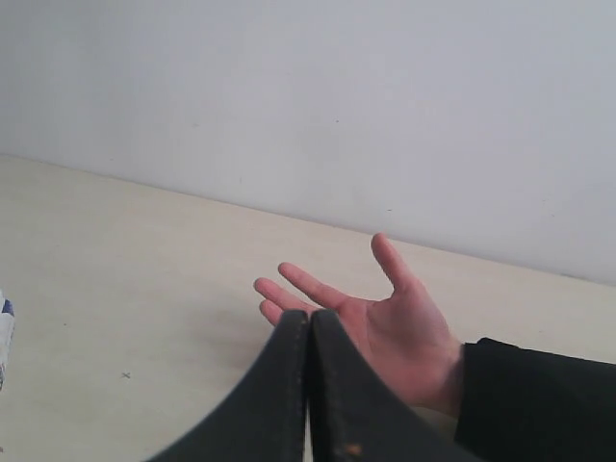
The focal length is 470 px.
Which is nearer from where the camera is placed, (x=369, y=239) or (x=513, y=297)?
(x=513, y=297)

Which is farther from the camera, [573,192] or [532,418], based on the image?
[573,192]

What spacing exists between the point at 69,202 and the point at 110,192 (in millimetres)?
66

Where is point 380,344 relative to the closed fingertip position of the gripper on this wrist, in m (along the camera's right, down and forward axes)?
(0.055, 0.064, 0.226)

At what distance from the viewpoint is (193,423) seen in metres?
0.40

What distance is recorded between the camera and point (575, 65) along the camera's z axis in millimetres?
564

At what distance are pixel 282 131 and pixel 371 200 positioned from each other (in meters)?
0.17

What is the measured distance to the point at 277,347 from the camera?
0.311 feet

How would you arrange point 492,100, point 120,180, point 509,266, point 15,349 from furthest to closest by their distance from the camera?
point 120,180, point 509,266, point 492,100, point 15,349

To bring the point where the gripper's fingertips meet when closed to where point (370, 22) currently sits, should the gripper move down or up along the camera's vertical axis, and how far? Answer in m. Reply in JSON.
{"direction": "up", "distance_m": 0.277}

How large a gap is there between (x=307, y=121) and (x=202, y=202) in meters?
0.24

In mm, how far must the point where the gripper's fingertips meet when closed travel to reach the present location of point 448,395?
236

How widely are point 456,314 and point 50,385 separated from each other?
0.43m

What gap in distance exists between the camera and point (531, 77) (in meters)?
0.58

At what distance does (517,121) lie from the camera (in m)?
0.61

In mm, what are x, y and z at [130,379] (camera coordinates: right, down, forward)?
(-163, 155, 443)

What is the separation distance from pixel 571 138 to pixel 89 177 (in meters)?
0.78

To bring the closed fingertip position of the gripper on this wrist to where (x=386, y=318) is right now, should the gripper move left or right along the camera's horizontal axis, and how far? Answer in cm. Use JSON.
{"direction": "right", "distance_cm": 6.0}

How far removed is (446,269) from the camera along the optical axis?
666 mm

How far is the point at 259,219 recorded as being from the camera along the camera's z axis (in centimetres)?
76.8

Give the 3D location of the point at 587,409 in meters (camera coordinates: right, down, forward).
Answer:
(0.160, 0.112, 0.272)

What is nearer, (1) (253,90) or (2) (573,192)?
(2) (573,192)

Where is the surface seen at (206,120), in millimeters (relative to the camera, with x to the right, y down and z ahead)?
(-161, -148, 767)

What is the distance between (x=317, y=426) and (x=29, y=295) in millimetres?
554

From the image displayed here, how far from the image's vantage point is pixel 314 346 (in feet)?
0.32

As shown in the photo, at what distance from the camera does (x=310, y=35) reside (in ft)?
2.13

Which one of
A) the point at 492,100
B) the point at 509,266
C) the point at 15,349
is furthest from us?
the point at 509,266
